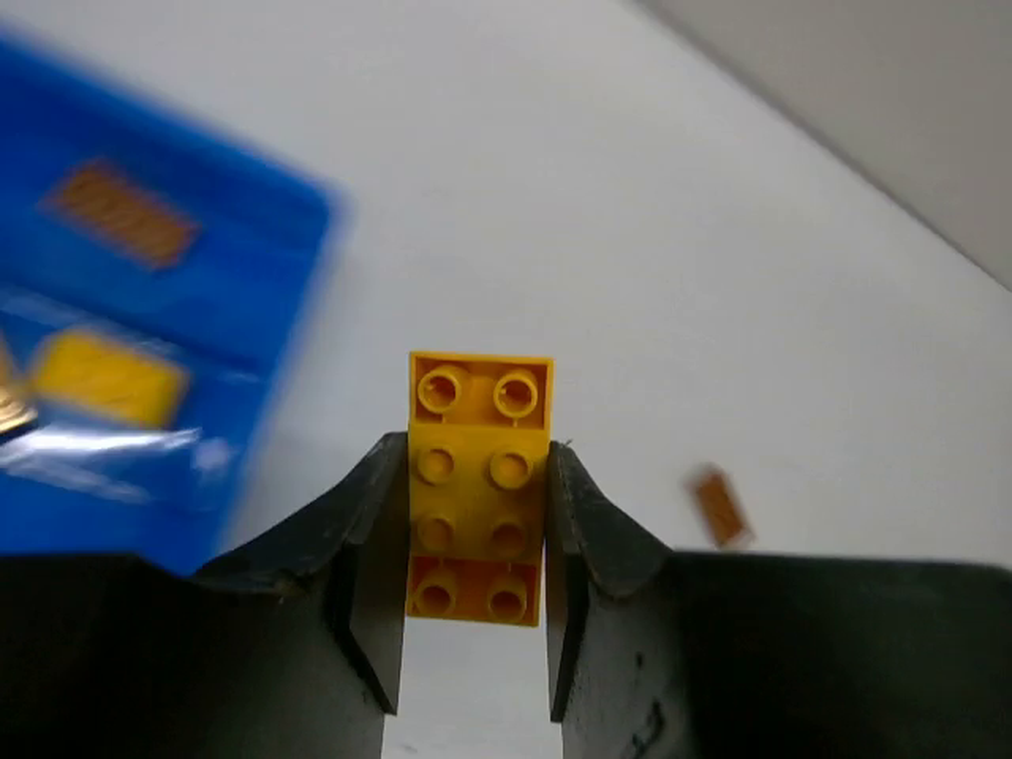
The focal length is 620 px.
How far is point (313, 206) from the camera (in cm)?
37.4
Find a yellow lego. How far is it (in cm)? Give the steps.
Location: (479, 427)
Endpoints: (469, 619), (482, 357)
Apparent size = √((482 − 469)² + (619 − 357)²) = 262 px
True size ≈ 6.0 cm
Distance = focal length × true size ÷ apparent size = 620 × 6.0 ÷ 262 = 14.2 cm
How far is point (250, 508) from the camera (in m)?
0.363
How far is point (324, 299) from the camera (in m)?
0.405
